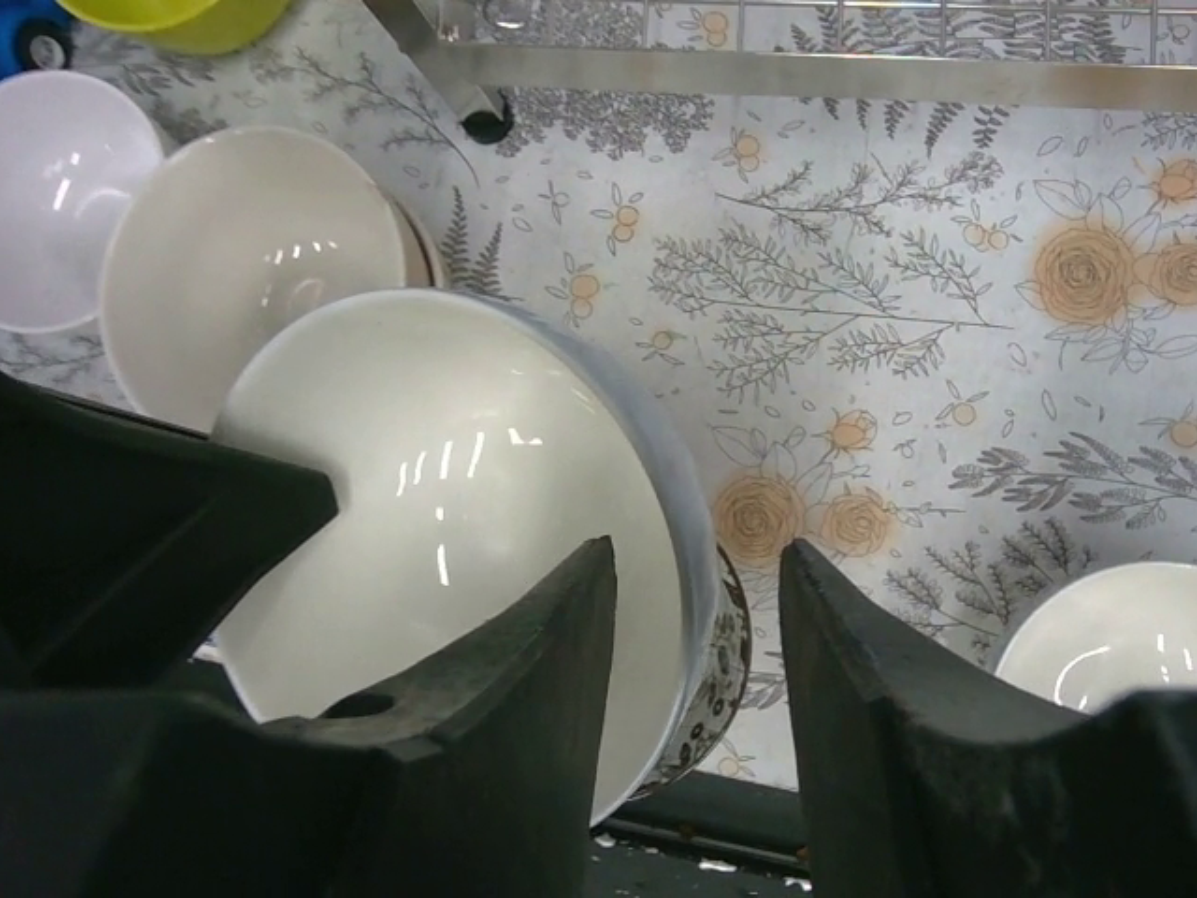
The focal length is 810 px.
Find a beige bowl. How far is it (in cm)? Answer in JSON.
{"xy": [255, 244], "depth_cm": 31.6}
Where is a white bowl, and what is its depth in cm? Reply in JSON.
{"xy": [30, 188], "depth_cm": 35.7}
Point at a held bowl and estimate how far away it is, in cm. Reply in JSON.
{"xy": [462, 506], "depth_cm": 21.2}
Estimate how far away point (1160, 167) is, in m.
0.34
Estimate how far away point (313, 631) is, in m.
0.19
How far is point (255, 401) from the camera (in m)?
0.17
